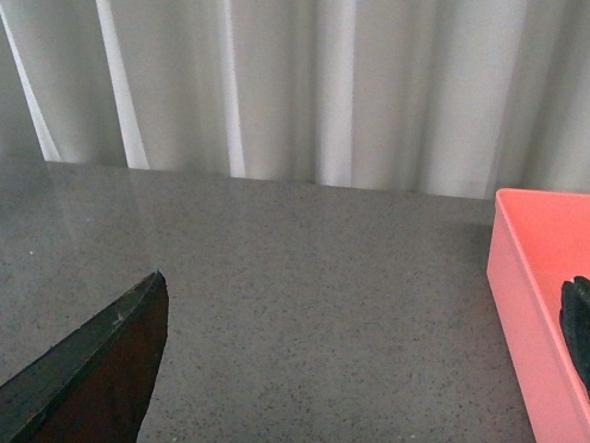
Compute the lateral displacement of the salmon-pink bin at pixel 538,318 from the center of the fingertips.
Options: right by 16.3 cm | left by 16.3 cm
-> right by 16.3 cm
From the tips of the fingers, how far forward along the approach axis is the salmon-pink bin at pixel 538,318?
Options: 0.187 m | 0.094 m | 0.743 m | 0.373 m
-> 0.187 m
